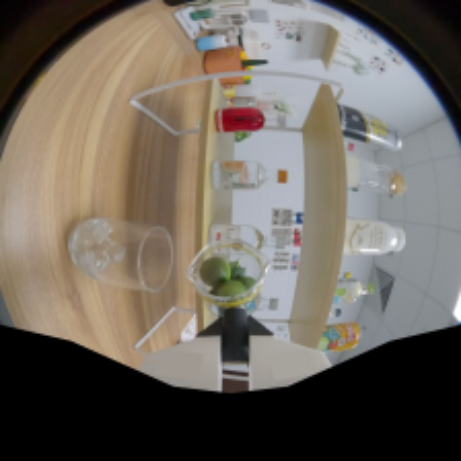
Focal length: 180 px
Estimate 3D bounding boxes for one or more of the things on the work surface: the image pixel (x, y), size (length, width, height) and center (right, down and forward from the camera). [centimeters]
- clear drinking glass: [122, 254]; [6.4, 6.3, 13.5]; [-13.4, 2.3, 16.2] cm

